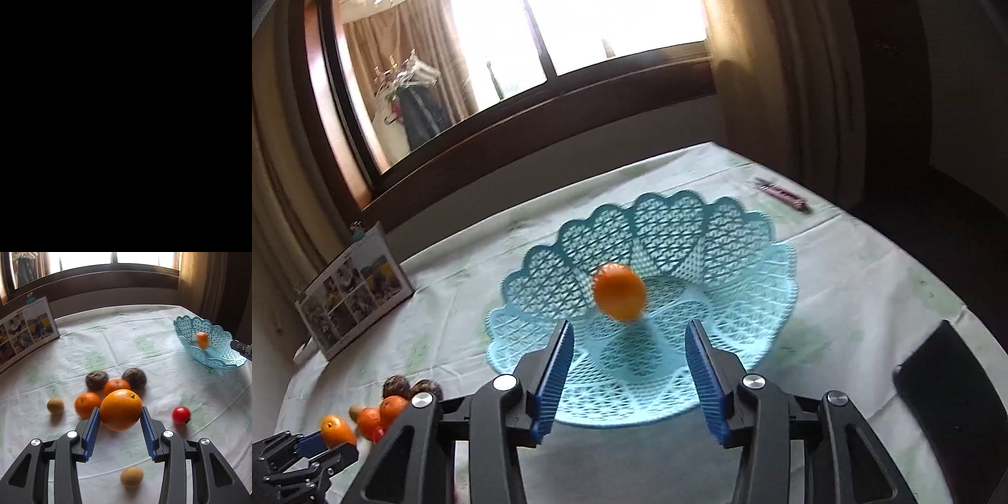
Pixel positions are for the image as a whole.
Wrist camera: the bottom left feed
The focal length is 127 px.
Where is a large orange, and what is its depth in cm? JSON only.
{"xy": [121, 410], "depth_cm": 10.0}
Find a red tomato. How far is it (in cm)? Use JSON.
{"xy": [181, 415], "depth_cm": 15.3}
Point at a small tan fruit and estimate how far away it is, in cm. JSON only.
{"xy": [132, 476], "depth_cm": 10.8}
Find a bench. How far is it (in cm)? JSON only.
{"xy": [18, 427], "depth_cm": 15.9}
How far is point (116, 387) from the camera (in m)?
0.177
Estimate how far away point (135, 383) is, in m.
0.201
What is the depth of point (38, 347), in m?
0.313
